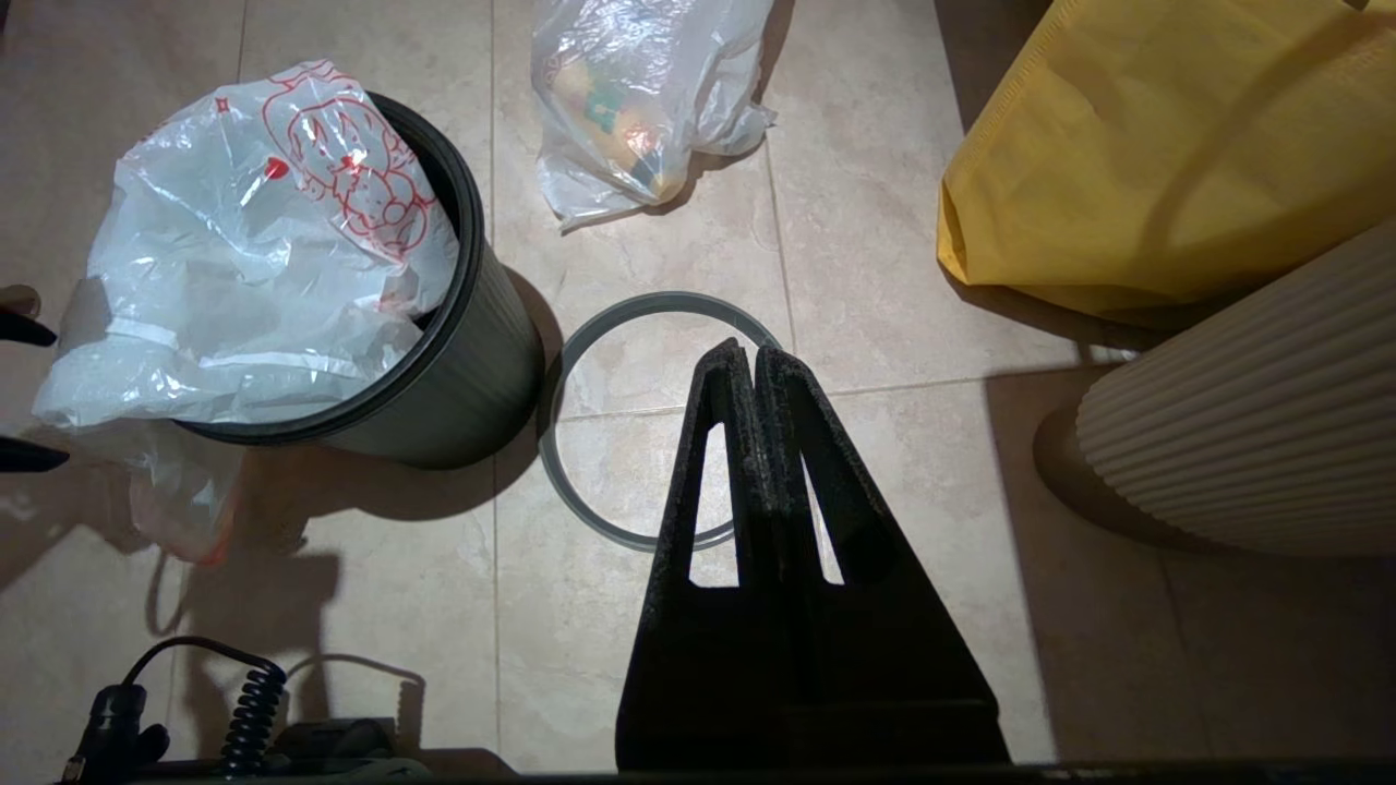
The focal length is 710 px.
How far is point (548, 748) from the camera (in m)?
0.606
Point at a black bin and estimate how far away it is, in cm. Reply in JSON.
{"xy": [443, 410], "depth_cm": 51.6}
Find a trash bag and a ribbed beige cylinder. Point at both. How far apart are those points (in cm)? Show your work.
Trash bag: at (647, 63), depth ≈ 69.4 cm
Ribbed beige cylinder: at (1238, 429), depth ≈ 40.6 cm
Difference in the image plane ≈ 50.5 cm
Depth difference = 69.4 - 40.6 = 28.8 cm
Distance = sqrt(difference in the image plane^2 + depth difference^2) = sqrt(50.5^2 + 28.8^2) = 58.1 cm
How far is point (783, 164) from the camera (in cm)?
74.2
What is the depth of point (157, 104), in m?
0.783
